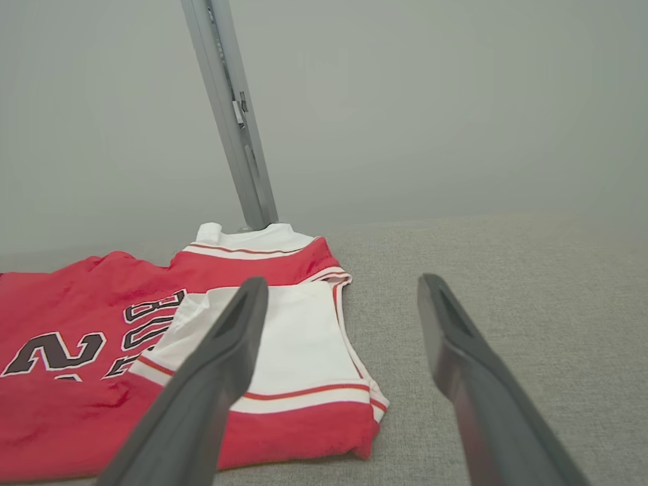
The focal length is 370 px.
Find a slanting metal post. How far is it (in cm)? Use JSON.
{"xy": [252, 184], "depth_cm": 76.4}
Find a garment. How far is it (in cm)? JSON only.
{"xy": [4, 401], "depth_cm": 23.7}
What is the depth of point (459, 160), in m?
0.69
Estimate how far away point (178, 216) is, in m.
0.81
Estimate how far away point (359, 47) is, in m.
0.61
